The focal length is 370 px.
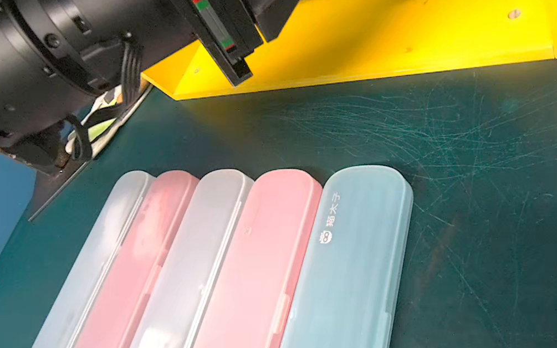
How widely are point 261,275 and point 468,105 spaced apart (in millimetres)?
208

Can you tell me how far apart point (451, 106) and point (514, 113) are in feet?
0.16

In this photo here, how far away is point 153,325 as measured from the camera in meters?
0.37

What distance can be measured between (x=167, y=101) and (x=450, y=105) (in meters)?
0.44

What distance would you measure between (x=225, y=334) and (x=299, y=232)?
92 mm

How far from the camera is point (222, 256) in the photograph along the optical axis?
359mm

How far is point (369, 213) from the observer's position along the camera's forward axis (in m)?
0.27

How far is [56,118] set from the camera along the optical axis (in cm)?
22.8

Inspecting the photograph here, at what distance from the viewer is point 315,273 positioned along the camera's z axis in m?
0.28

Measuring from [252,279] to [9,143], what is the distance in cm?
17.3

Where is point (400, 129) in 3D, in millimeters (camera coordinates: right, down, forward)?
(104, -36, 299)

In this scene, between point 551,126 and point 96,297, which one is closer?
point 551,126

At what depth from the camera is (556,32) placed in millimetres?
213

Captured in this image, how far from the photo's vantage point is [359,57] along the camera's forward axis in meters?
0.36

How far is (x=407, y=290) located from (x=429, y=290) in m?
0.02

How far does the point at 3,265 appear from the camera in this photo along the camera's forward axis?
70.6 centimetres

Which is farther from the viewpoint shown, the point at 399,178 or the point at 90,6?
the point at 399,178

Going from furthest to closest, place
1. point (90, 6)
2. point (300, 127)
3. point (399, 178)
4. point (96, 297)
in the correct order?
point (96, 297), point (300, 127), point (399, 178), point (90, 6)

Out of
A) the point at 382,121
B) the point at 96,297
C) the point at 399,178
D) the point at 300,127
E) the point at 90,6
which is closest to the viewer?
the point at 90,6

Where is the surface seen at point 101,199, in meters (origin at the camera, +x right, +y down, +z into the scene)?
(-0.232, 0.031, 0.591)

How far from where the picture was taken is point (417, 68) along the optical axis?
308 mm

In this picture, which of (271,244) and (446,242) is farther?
(271,244)

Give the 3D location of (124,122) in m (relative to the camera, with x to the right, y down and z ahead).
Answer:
(-0.228, -0.077, 0.662)
